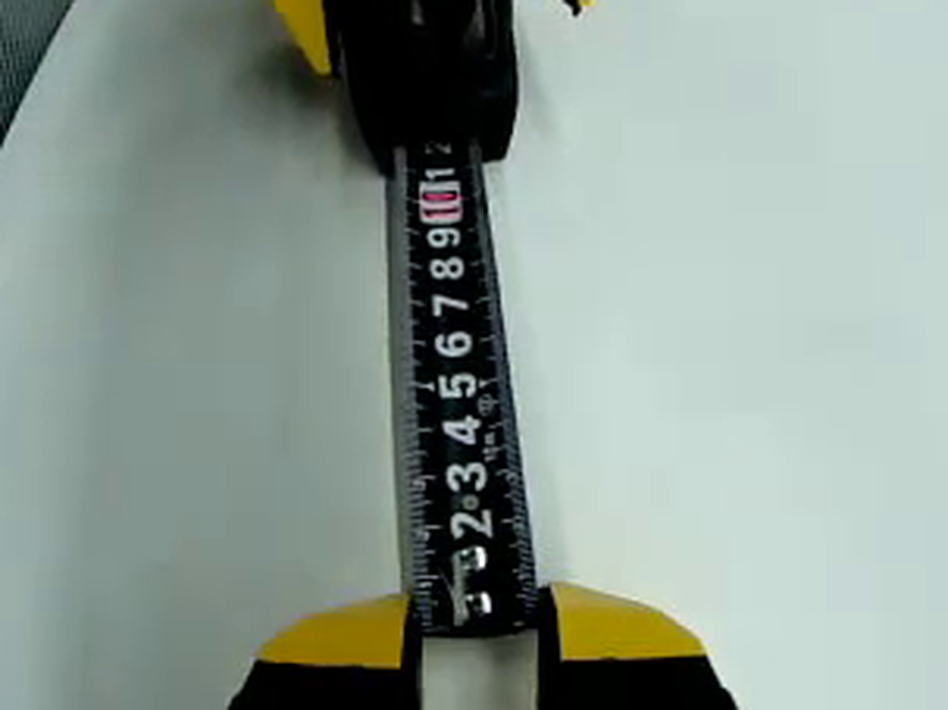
Any idea how wide the tape measure is? -> 25 millimetres
